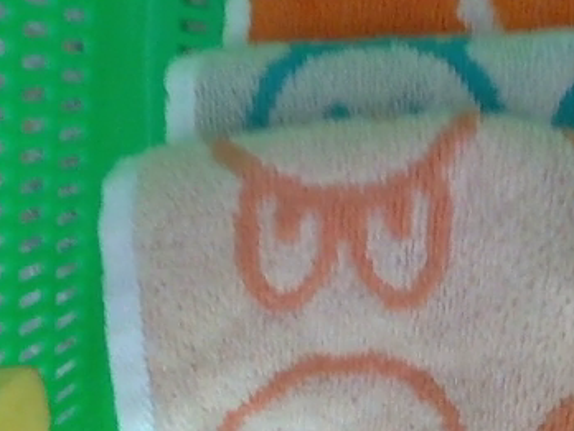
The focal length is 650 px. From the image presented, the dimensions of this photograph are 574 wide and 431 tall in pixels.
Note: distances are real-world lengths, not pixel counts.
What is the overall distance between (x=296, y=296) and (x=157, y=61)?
7.8 cm

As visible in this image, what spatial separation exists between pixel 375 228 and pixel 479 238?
0.058 feet

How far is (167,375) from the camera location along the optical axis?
0.124 metres

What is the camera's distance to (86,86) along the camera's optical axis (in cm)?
15.1

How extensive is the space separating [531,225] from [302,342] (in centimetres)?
4.5

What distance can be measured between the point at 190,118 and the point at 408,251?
4.9cm

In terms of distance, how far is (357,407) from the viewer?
12.2 centimetres

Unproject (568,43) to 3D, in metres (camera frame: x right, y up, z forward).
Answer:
(0.053, 0.032, 0.117)

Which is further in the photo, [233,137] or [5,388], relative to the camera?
[233,137]

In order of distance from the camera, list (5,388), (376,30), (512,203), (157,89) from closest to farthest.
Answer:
(5,388) < (512,203) < (376,30) < (157,89)

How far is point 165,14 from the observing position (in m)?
0.158

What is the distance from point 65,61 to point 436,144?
8.6 cm

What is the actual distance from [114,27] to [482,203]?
0.096 metres

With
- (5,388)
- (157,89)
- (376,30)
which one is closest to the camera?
(5,388)

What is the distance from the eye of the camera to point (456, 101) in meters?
0.119

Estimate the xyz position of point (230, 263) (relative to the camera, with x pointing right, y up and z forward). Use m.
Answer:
(-0.010, -0.008, 0.116)

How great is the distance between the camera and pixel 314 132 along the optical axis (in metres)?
0.114

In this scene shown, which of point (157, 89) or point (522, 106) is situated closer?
point (522, 106)

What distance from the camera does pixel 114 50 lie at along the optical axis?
0.507 feet

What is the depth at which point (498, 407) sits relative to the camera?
11.8 centimetres

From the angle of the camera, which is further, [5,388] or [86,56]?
[86,56]

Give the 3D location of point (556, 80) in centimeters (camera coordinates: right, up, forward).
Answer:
(5.0, 2.5, 11.7)

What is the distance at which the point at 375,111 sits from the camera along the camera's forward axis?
12.1 centimetres
